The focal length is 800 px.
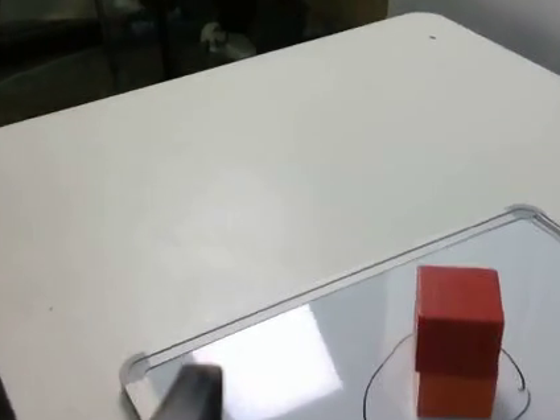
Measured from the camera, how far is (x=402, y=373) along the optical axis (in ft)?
1.894

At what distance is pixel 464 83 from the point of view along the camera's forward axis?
94.6cm

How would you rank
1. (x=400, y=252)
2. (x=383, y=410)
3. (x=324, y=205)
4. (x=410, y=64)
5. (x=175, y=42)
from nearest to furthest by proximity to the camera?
1. (x=383, y=410)
2. (x=400, y=252)
3. (x=324, y=205)
4. (x=410, y=64)
5. (x=175, y=42)

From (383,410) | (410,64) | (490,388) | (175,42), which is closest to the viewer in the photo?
(490,388)

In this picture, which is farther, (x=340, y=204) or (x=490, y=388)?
(x=340, y=204)

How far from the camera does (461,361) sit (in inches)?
19.67

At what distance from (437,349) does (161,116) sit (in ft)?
1.652

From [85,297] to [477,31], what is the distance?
0.726m

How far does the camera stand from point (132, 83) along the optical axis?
2799 mm

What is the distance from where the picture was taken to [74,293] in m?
0.668

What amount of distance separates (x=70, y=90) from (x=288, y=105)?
77.74 inches

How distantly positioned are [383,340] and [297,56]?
50.4cm

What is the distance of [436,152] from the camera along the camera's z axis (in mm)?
827

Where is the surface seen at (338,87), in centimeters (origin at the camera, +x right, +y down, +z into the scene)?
(6.9, -14.3, 94.3)

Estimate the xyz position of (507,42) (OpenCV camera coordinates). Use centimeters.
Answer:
(30.5, -22.4, 109.5)

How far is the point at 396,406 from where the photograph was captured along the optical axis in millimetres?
553

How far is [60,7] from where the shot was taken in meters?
2.895

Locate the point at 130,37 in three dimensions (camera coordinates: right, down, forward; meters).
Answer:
(-0.574, -0.661, 3.071)

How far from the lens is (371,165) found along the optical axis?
31.81 inches

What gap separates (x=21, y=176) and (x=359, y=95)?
38.5 cm

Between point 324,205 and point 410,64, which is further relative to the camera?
point 410,64

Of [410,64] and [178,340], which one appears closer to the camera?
[178,340]

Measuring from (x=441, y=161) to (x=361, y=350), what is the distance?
282 mm
